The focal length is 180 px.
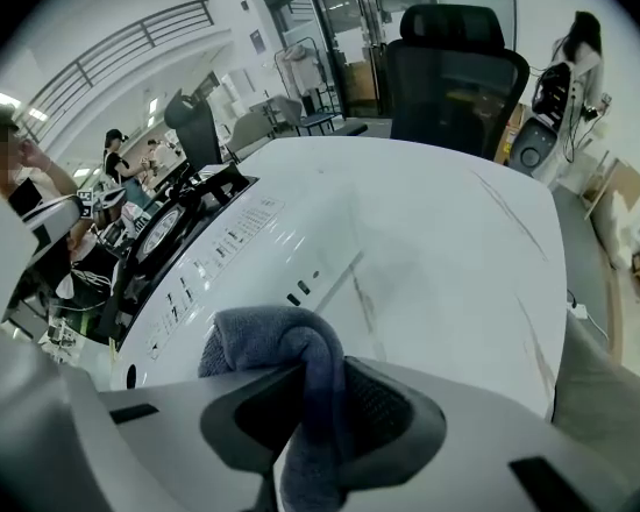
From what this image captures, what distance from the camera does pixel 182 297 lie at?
0.320 feet

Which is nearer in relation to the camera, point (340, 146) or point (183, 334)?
point (183, 334)

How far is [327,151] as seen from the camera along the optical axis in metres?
0.350

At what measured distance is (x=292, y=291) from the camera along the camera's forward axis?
11.6cm

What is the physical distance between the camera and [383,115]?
240.8 cm

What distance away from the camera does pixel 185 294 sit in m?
0.098

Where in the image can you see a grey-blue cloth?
[270,332]

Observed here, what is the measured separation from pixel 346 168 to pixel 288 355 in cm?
29.6

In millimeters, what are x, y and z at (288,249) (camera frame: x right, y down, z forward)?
(-19, -4, 107)

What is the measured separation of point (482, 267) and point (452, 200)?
9.9 cm

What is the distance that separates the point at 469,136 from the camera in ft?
1.517

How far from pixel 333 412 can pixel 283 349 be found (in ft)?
0.159

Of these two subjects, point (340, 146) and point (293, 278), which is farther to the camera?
point (340, 146)

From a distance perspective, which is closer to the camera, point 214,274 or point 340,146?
point 214,274

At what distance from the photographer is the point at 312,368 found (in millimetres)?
87

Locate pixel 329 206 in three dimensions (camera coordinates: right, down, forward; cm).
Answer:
(0.7, -3.4, 12.0)

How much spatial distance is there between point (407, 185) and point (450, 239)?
0.340 feet

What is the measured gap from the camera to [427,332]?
0.397ft
